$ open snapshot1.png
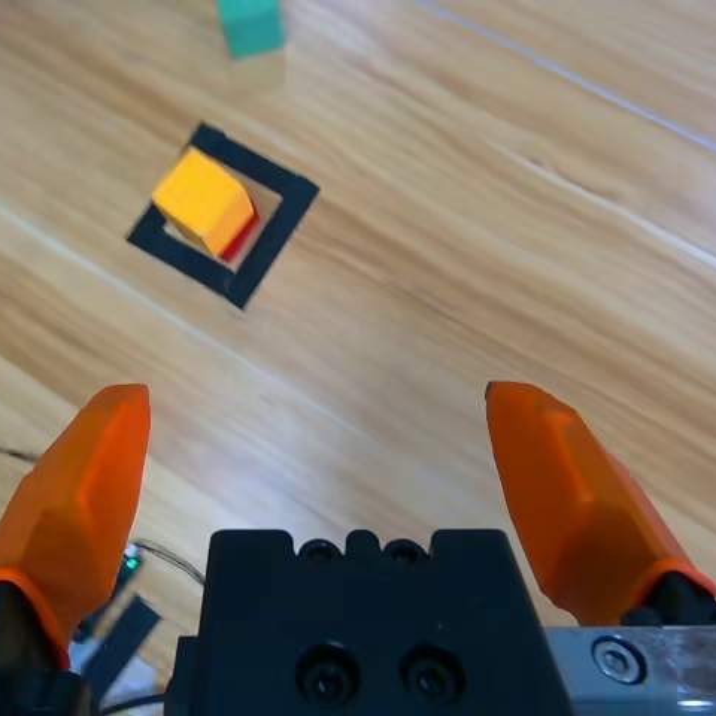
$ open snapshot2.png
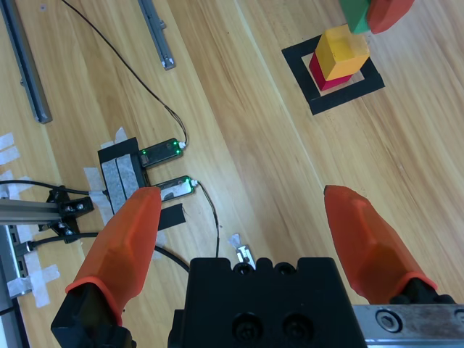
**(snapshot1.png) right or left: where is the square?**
left

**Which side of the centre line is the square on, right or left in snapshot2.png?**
right

